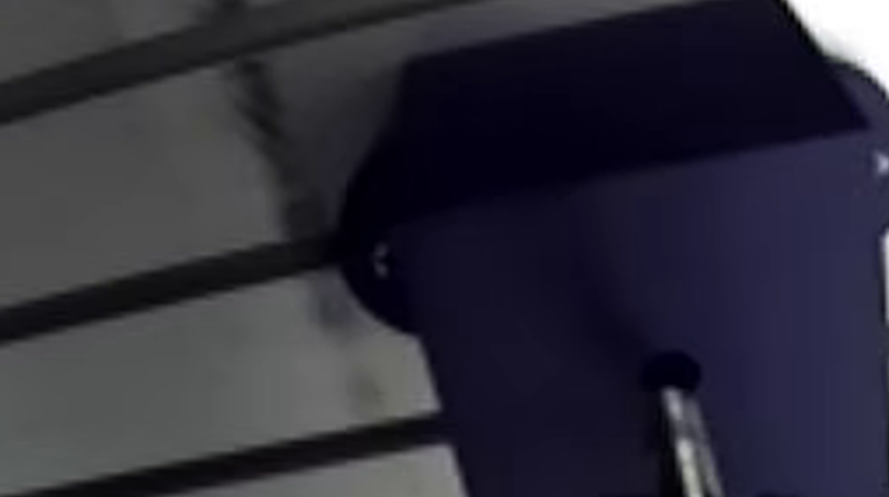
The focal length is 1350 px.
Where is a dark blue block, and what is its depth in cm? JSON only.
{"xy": [617, 208], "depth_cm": 19.6}
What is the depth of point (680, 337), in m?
0.209
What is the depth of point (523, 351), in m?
0.211
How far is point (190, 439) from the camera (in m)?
0.306
